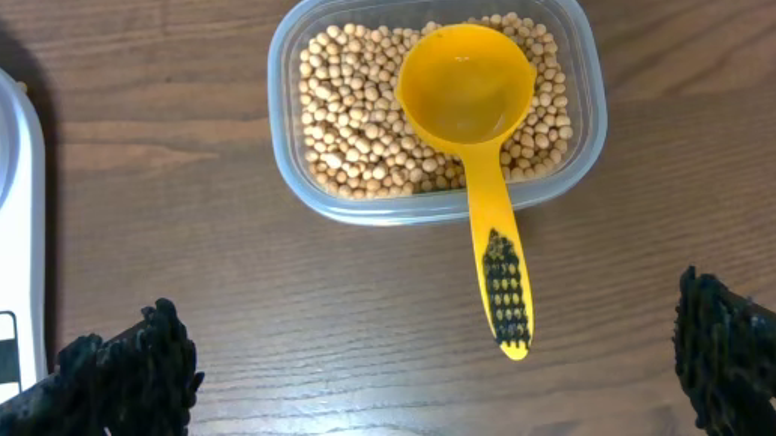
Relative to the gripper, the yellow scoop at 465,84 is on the right.
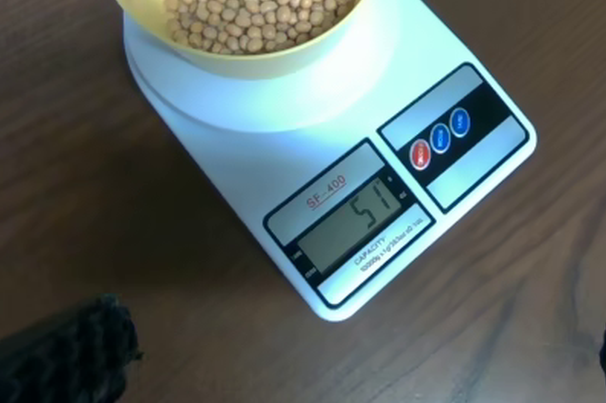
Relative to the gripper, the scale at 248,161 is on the left.
